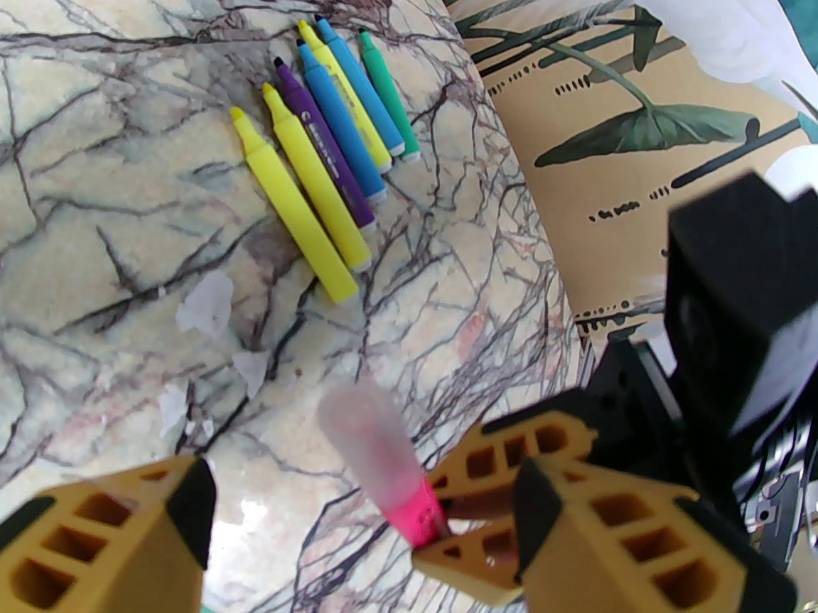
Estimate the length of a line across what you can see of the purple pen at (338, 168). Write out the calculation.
Physical span ~ 12.1 cm
Opposite edges: (274, 59), (374, 228)
Apparent span = sqrt((374 - 274)**2 + (228 - 59)**2) = 196 px
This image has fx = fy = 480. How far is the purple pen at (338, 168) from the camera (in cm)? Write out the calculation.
Distance = focal length * physical span / apparent span = 480 * 12.1 / 196 = 29.6 cm
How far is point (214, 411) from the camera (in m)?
0.190
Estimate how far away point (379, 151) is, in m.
0.320
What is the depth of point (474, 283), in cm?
40.8
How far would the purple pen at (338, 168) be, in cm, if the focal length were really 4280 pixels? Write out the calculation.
Distance = focal length * physical span / apparent span = 4280 * 12.1 / 196 = 264.2 cm
